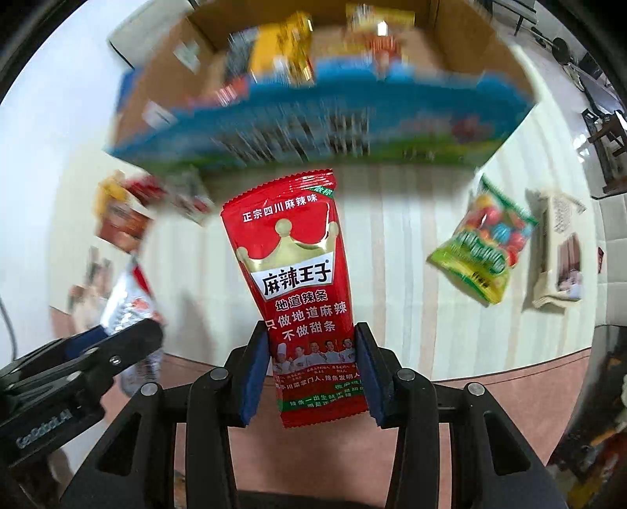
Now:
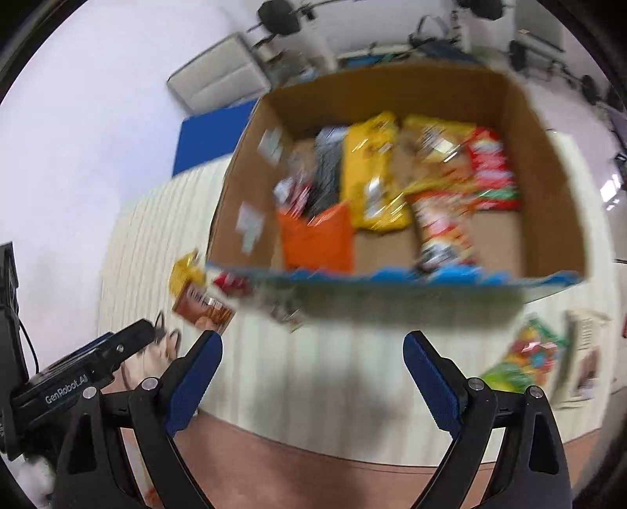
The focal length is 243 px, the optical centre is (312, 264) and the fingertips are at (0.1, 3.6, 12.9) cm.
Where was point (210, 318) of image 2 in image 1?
[129, 232]
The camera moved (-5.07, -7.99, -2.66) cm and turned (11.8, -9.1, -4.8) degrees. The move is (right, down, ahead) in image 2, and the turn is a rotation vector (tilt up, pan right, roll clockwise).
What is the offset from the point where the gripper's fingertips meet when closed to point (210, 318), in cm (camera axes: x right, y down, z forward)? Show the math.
In image 1: (129, 232)
Lens distortion: too large to triangulate
Depth by eye ≈ 32.2 cm
Right of the camera ≈ -14.7 cm
Down from the camera ≈ 7.7 cm
Offset = (right, down, depth) − fingertips = (-14.7, 7.7, 32.2) − (0.1, 3.6, 12.9) = (-14.8, 4.1, 19.3) cm
Between the fingers? no
